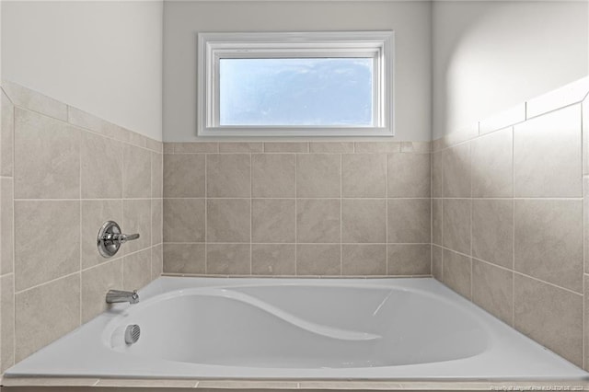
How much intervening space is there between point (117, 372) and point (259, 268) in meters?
1.21

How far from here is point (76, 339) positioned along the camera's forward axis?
3.92 feet

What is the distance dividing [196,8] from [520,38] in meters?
1.70

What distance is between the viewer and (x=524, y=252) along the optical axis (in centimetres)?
123

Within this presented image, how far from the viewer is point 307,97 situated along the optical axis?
7.39ft

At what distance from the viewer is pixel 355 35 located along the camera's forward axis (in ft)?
6.95

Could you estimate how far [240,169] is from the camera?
2.13 m

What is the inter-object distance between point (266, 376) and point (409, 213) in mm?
1444

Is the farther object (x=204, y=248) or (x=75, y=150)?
(x=204, y=248)

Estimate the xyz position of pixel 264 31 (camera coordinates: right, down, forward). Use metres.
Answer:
(-0.17, -0.96, 2.14)

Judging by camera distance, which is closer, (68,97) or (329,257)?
(68,97)

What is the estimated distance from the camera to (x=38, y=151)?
3.66 ft

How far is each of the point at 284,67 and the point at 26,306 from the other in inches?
70.5

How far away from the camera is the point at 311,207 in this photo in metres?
2.12

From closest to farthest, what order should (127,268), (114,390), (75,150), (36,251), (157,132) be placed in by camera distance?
(114,390)
(36,251)
(75,150)
(127,268)
(157,132)

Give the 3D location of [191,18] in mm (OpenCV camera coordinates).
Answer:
(-602, -1039, 2154)

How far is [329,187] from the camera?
6.97ft

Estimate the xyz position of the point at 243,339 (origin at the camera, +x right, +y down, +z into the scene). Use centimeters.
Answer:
(-26, 73, 188)

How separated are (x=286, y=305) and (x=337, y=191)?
699 millimetres

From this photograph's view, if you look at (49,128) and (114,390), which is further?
(49,128)

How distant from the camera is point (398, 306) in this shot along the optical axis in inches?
74.4

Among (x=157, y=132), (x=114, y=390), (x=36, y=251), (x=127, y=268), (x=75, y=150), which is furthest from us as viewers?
(x=157, y=132)

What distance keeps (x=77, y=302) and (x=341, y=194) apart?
1383 mm
